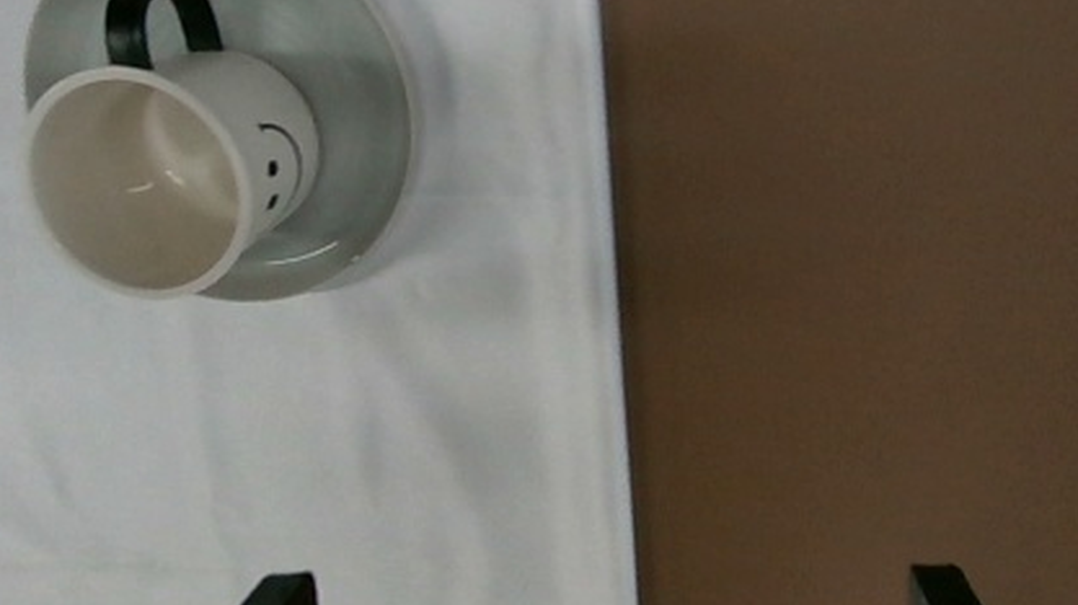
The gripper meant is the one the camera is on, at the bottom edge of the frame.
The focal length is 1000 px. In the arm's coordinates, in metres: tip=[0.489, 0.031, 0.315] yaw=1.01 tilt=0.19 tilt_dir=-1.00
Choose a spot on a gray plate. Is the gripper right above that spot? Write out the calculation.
Gray plate: pixel (352, 76)
Spot straight below the gripper: (705, 154)
Gap right in the picture ≈ -0.162 m
Gap up in the picture ≈ 0.039 m
Picture right, in the arm's axes = (cos(yaw), sin(yaw)) = (cos(1.01), sin(1.01)) = (0.532, 0.847)
Picture up, in the arm's axes = (-sin(yaw), cos(yaw)) = (-0.847, 0.532)
Move = gap right × picture right + gap up × picture up = -0.162 × (0.532, 0.847) + 0.039 × (-0.847, 0.532) = (-0.119, -0.116) m
Goal = tip + move = (0.489, 0.031) + (-0.119, -0.116) = (0.370, -0.085) m
Distance to move = √((-0.119)² + (-0.116)²) = 0.166 m
Lined up (within 0.02 m)? 0.166 ≥ 0.02, so no
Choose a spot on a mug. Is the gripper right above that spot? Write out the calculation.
Mug: pixel (146, 187)
Spot straight below the gripper: (705, 154)
Gap right in the picture ≈ -0.269 m
Gap up in the picture ≈ -0.013 m
Picture right, in the arm's axes = (cos(yaw), sin(yaw)) = (cos(1.01), sin(1.01)) = (0.532, 0.847)
Picture up, in the arm's axes = (-sin(yaw), cos(yaw)) = (-0.847, 0.532)
Move = gap right × picture right + gap up × picture up = -0.269 × (0.532, 0.847) + (-0.013) × (-0.847, 0.532) = (-0.132, -0.235) m
Goal = tip + move = (0.489, 0.031) + (-0.132, -0.235) = (0.357, -0.204) m
Distance to move = √((-0.132)² + (-0.235)²) = 0.270 m
Lined up (within 0.02 m)? 0.270 ≥ 0.02, so no
